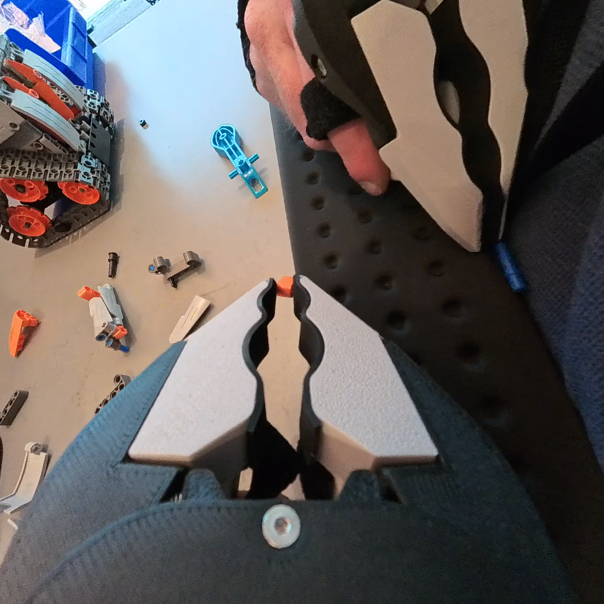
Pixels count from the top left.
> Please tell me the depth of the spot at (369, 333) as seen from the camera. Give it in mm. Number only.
99
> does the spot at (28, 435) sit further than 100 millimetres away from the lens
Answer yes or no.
Yes
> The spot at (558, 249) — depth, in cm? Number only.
12.0
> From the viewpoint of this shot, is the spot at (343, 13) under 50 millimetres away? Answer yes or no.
No
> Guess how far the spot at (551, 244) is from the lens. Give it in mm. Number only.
123
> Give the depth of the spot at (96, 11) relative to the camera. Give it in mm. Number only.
2613
